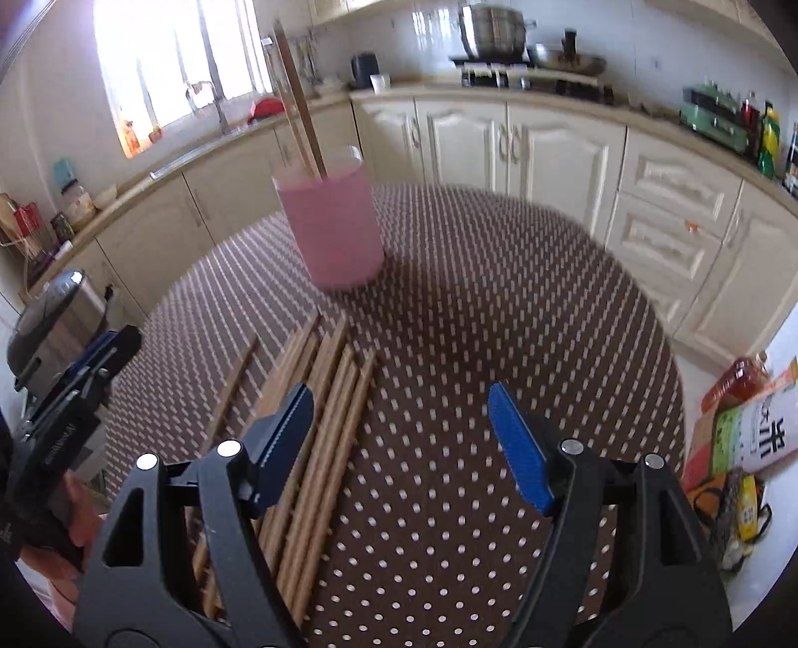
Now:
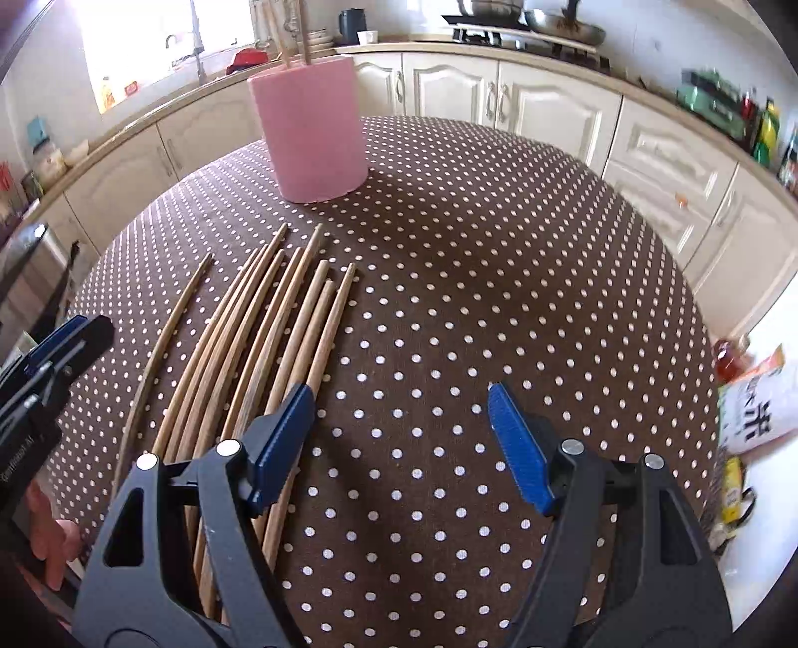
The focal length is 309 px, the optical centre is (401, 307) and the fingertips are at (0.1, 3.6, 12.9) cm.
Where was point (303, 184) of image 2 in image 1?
[328, 272]
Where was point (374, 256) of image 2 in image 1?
[391, 344]
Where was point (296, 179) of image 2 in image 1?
[322, 268]
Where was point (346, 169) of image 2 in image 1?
[365, 261]
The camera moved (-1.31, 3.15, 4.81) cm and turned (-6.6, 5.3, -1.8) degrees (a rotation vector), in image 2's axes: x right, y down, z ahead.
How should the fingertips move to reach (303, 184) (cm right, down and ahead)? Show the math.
In image 1: (328, 272)
Lens distortion: too large to triangulate
Estimated depth: about 21.9 cm
Right of the camera: about -7.6 cm
Down from the camera: about -9.6 cm
Offset = (right, down, depth) - fingertips = (-7.6, -9.6, 21.9) - (0.1, 3.6, 12.9) = (-7.7, -13.2, 9.0) cm
Would the fingertips close on that exact spot? no
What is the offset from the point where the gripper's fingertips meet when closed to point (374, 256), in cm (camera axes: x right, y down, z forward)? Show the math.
In image 1: (391, 344)
Lens distortion: small
With the camera's turn undone = (391, 344) rotated by (6.6, -5.3, 1.8) degrees = (362, 308)
Shift in y = 308 - 256 = 52 px
Pixels from centre = 308 - 307 = 1 px
Depth = (focal length * move down - pixels from centre * move ahead) / shift = (309 * 3.15 - 1 * 4.81) / 52 = (973.35 - 4.81) / 52 = 968.54 / 52 = 18.6 cm
Right of the camera = (x - centre x) * depth / focal length = (374 - 401) * 18.6 / 309 = -1.6 cm
Down from the camera = (y - centre y) * depth / focal length = (256 - 307) * 18.6 / 309 = -3.1 cm
Offset = (right, down, depth) - fingertips = (-1.6, -3.1, 18.6) - (0.1, 3.6, 12.9) = (-1.7, -6.7, 5.7) cm
Would the fingertips close on that exact spot? no
